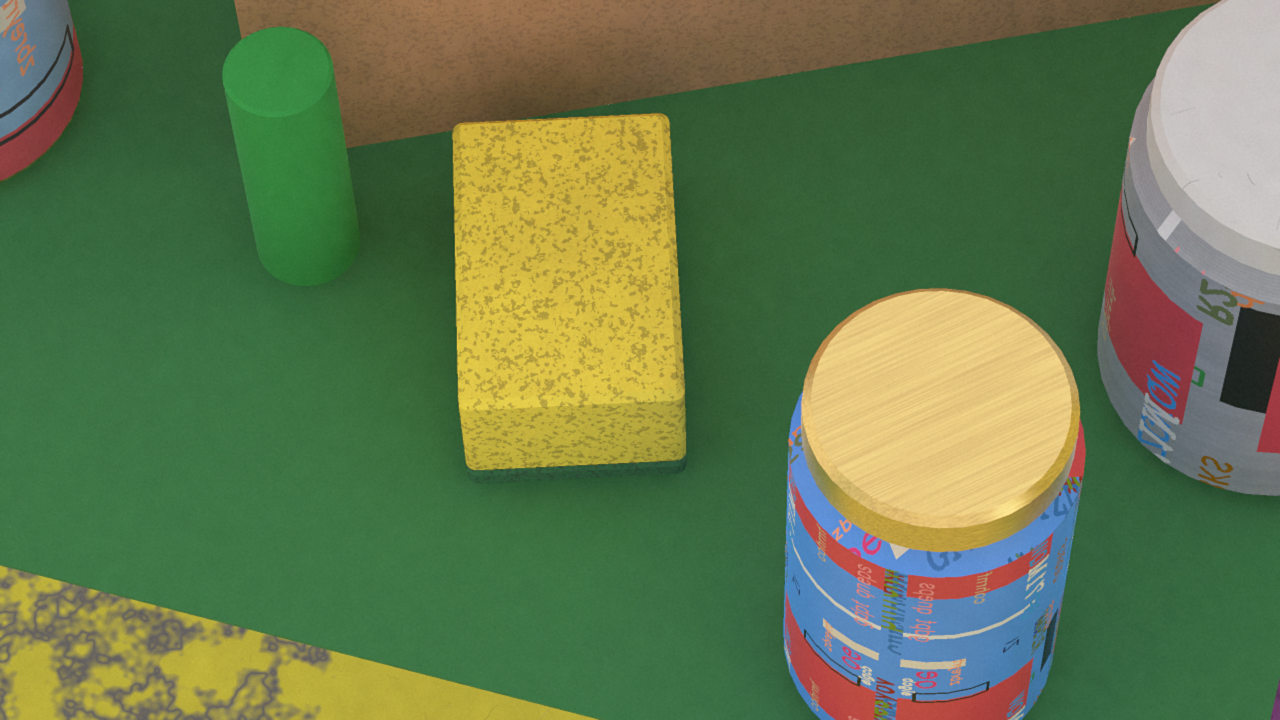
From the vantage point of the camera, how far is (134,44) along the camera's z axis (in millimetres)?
1019

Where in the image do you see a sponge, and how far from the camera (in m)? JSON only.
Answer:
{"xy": [568, 299], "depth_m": 0.926}

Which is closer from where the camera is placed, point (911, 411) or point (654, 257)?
point (911, 411)

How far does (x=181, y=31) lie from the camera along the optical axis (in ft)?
3.349

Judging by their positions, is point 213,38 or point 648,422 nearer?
point 648,422

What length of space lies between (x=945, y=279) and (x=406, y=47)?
155 millimetres

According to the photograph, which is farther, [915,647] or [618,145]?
[618,145]

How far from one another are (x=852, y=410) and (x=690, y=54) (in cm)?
20.5

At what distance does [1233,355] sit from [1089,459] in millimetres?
75

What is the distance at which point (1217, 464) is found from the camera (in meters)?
0.924

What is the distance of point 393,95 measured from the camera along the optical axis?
3.225ft

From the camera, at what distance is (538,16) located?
0.965 metres

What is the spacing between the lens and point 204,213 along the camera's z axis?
990 mm

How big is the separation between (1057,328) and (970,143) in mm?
62

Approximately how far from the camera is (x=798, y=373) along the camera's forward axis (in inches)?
37.80

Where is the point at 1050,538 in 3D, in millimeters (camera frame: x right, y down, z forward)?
(91, 40, 821)

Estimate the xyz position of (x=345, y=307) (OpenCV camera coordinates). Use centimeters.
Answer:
(-7.8, -1.4, 97.3)

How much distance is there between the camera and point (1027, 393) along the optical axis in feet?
2.673
